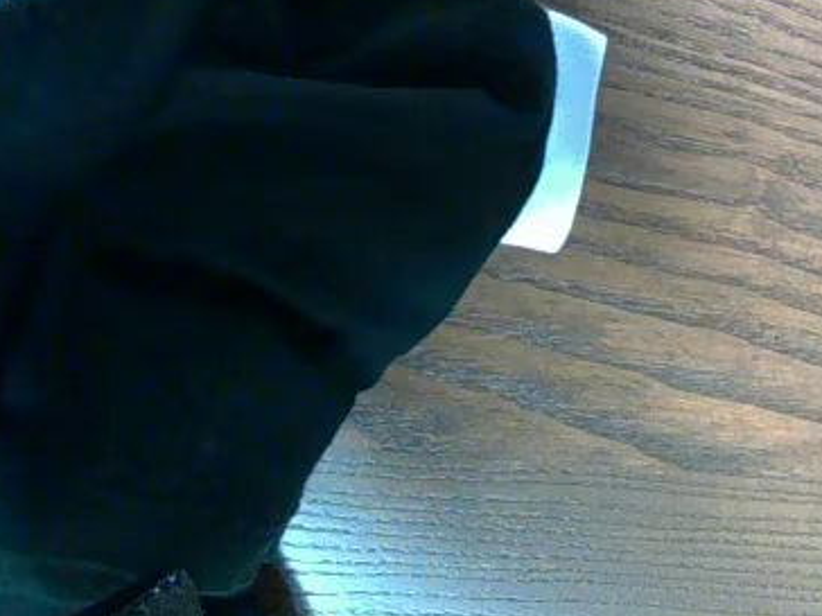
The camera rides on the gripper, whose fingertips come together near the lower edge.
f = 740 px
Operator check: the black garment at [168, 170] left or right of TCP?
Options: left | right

left

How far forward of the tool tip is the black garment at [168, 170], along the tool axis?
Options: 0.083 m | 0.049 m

0.049 m

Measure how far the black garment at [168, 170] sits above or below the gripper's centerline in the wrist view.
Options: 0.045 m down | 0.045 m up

0.045 m up

